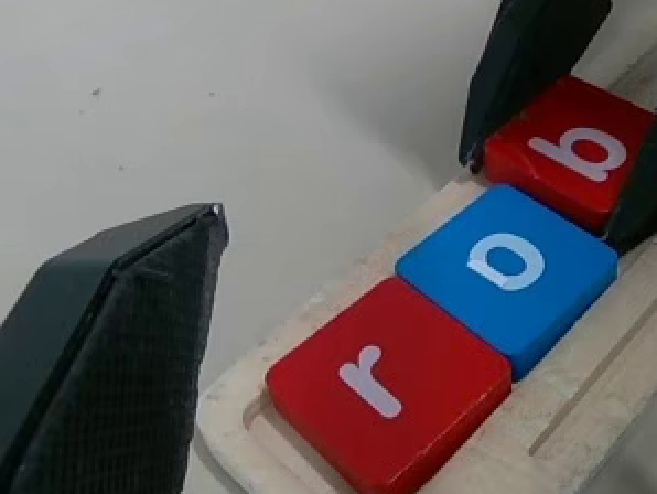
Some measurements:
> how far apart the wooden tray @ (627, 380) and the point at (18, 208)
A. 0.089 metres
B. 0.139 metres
B.
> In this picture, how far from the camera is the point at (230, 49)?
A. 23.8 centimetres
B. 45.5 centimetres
A.
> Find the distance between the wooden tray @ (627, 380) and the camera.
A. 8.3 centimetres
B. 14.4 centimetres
B.
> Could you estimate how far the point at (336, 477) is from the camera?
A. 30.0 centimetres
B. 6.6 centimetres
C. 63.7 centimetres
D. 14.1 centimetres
D.
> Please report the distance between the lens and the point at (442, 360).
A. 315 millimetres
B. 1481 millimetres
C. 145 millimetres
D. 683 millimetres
C.
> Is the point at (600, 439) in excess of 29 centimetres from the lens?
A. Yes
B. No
B.
